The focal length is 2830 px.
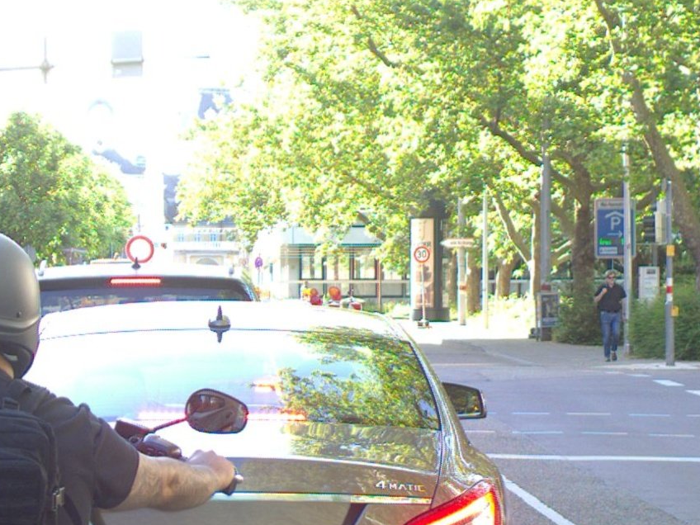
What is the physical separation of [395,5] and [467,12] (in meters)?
6.79

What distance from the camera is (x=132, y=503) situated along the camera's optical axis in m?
5.11

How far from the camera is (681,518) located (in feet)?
60.9

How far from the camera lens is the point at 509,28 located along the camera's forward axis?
228 ft

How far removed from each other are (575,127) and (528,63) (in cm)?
309

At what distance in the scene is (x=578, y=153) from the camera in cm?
6919

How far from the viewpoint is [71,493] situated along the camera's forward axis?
492cm

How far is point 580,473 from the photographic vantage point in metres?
23.1

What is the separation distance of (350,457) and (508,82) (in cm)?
6459

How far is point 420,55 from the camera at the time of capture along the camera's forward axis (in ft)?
237

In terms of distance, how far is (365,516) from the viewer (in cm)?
794

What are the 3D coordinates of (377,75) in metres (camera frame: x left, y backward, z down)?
(-0.75, -77.55, -5.07)

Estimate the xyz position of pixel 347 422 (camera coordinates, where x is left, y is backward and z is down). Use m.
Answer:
(0.01, -8.40, 0.47)

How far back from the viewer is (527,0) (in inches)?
2400

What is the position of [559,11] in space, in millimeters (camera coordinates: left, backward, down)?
(-4482, -61091, -5367)
